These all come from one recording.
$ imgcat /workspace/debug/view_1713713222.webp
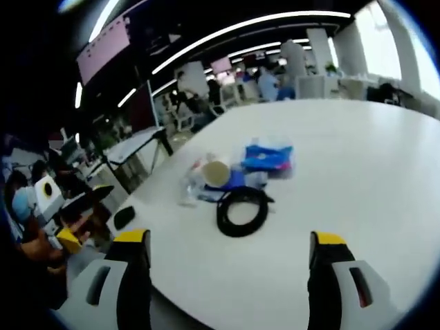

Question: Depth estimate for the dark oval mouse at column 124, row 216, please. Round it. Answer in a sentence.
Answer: In this image, the depth of the dark oval mouse at column 124, row 216 is roughly 38cm.

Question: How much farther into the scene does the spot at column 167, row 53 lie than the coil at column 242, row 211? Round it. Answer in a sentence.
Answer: The additional distance from the camera to the spot at column 167, row 53, beyond the coil at column 242, row 211, is 333cm.

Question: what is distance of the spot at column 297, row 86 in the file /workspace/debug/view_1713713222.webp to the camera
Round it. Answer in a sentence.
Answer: The picture puts the spot at column 297, row 86 in the file /workspace/debug/view_1713713222.webp at a depth of 136cm.

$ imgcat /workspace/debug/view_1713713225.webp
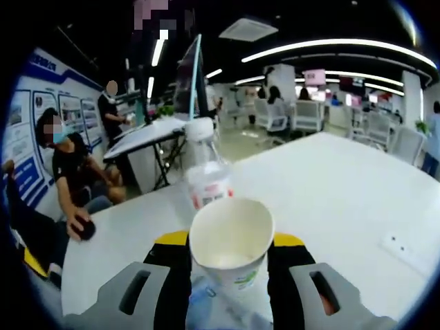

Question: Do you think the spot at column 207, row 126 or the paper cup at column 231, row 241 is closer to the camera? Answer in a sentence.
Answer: Comparing how far the spot at column 207, row 126 and the paper cup at column 231, row 241 are from the camera, the nearer is the paper cup at column 231, row 241.

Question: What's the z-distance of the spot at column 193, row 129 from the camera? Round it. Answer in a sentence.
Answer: The z-distance from the camera to the spot at column 193, row 129 is 15cm.

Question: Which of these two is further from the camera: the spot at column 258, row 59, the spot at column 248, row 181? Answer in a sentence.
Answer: Of the two, the spot at column 258, row 59 and the spot at column 248, row 181, the farther is the spot at column 258, row 59.

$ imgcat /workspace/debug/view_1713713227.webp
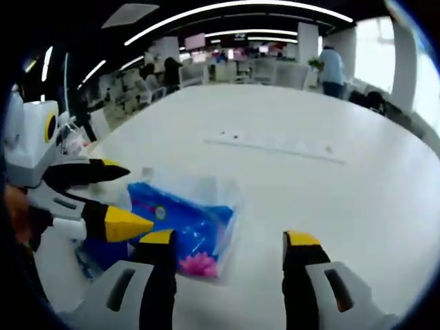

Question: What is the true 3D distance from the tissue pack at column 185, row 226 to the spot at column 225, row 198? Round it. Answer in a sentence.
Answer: The real-world distance between the tissue pack at column 185, row 226 and the spot at column 225, row 198 is approximately 5cm.

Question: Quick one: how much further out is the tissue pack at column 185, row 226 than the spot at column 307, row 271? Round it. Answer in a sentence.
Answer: The tissue pack at column 185, row 226 is more remote from the camera than the spot at column 307, row 271 by 9cm.

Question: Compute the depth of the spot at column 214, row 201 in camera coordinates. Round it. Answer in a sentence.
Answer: Looking through the camera, the spot at column 214, row 201 is about 14cm away.

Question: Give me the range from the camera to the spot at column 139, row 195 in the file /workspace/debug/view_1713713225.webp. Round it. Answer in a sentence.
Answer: The spot at column 139, row 195 in the file /workspace/debug/view_1713713225.webp lies at roughly 167cm from the camera.

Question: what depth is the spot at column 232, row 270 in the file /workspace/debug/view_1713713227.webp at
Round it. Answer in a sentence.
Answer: The distance from the camera to the spot at column 232, row 270 in the file /workspace/debug/view_1713713227.webp comes out to 12cm.

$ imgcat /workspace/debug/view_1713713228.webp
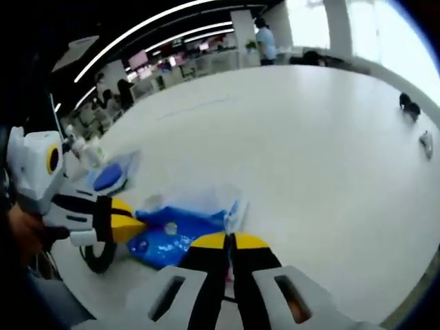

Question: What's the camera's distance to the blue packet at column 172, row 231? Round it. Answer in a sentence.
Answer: The range from the camera to the blue packet at column 172, row 231 is 15cm.

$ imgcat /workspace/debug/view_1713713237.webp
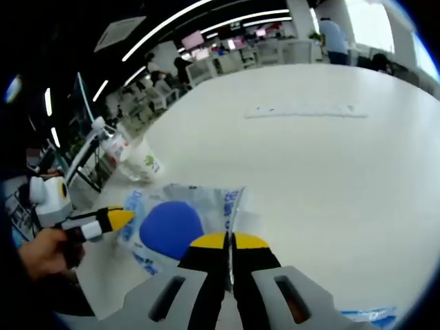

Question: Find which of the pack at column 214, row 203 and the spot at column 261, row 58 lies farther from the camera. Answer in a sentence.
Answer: Checking the pack at column 214, row 203 against the spot at column 261, row 58, the farther from the camera turns out to be the spot at column 261, row 58.

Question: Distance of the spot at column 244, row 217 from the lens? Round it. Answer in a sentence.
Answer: Seen from the camera, the spot at column 244, row 217 lies at a depth of 17cm.

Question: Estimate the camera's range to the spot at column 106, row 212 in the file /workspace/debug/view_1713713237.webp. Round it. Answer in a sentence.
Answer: The camera is separated from the spot at column 106, row 212 in the file /workspace/debug/view_1713713237.webp by 17cm.

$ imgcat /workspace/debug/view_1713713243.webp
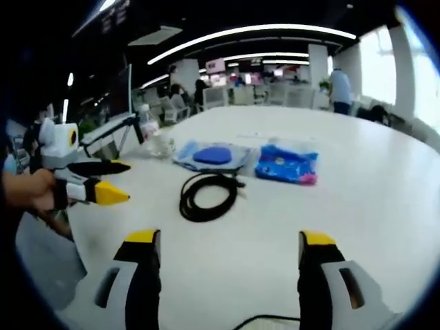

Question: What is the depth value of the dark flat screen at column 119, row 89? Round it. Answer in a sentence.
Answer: The z-distance from the camera to the dark flat screen at column 119, row 89 is 53cm.

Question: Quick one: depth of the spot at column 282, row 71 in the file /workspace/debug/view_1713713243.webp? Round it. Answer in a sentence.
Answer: The estimated depth of the spot at column 282, row 71 in the file /workspace/debug/view_1713713243.webp from the camera is 429cm.

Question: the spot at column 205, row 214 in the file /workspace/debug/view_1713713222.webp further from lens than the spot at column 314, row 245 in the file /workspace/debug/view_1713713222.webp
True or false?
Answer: True

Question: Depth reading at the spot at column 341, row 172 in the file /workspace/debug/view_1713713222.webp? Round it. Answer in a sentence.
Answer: From the look of it, the spot at column 341, row 172 in the file /workspace/debug/view_1713713222.webp is 26cm from the camera.

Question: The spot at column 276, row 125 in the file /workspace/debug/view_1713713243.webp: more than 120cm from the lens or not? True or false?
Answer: False

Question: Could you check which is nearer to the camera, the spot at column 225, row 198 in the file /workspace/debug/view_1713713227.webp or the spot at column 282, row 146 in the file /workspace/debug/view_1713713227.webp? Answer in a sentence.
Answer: Comparing the spot at column 225, row 198 in the file /workspace/debug/view_1713713227.webp with the spot at column 282, row 146 in the file /workspace/debug/view_1713713227.webp, the nearer to the camera is the spot at column 225, row 198 in the file /workspace/debug/view_1713713227.webp.

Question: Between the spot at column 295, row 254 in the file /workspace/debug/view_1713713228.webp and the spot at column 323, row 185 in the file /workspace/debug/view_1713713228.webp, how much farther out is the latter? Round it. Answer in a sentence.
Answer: Along the optical axis, the spot at column 323, row 185 in the file /workspace/debug/view_1713713228.webp lies beyond the spot at column 295, row 254 in the file /workspace/debug/view_1713713228.webp by 4cm.

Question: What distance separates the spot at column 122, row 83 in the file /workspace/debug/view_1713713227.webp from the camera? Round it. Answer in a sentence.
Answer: The picture puts the spot at column 122, row 83 in the file /workspace/debug/view_1713713227.webp at a depth of 335cm.

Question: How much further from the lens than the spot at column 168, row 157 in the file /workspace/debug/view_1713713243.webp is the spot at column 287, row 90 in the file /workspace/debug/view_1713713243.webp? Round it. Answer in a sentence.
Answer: The front-to-back separation from the spot at column 168, row 157 in the file /workspace/debug/view_1713713243.webp back to the spot at column 287, row 90 in the file /workspace/debug/view_1713713243.webp is 96cm.

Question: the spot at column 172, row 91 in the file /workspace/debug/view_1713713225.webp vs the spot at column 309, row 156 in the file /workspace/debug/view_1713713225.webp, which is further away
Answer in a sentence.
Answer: Given the spot at column 172, row 91 in the file /workspace/debug/view_1713713225.webp and the spot at column 309, row 156 in the file /workspace/debug/view_1713713225.webp, the farther one from the lens is the spot at column 172, row 91 in the file /workspace/debug/view_1713713225.webp.

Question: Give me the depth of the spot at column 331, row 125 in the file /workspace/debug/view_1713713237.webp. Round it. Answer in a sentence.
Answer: The distance between the lens and the spot at column 331, row 125 in the file /workspace/debug/view_1713713237.webp is 21cm.

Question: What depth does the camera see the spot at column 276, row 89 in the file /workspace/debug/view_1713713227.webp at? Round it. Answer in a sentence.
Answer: The estimated depth of the spot at column 276, row 89 in the file /workspace/debug/view_1713713227.webp from the camera is 63cm.

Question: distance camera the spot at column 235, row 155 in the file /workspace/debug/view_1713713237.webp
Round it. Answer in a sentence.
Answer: The picture puts the spot at column 235, row 155 in the file /workspace/debug/view_1713713237.webp at a depth of 25cm.

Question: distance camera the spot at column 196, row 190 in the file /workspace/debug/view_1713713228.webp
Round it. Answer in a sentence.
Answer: In camera coordinates, the spot at column 196, row 190 in the file /workspace/debug/view_1713713228.webp has a depth of 20cm.

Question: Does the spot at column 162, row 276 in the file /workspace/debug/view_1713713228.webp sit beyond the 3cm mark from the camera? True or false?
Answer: True

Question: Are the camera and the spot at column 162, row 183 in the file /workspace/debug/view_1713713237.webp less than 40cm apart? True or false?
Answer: True

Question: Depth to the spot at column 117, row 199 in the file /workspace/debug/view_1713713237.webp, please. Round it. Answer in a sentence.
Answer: The z-distance from the camera to the spot at column 117, row 199 in the file /workspace/debug/view_1713713237.webp is 30cm.

